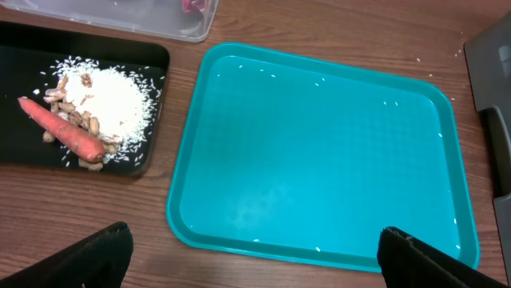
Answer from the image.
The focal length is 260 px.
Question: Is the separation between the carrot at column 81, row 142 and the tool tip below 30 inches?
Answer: yes

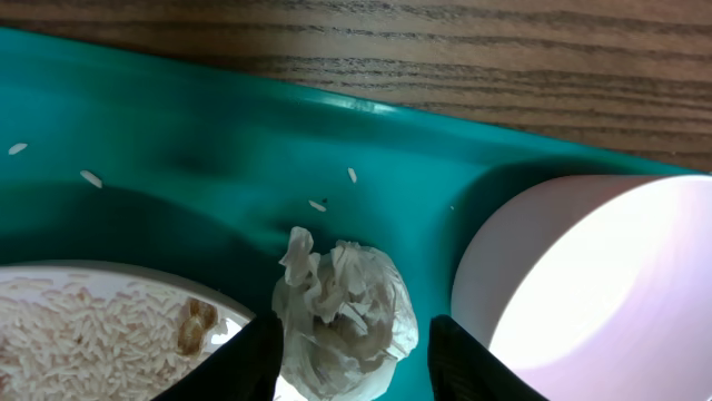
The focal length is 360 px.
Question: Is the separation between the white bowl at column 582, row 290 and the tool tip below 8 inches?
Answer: yes

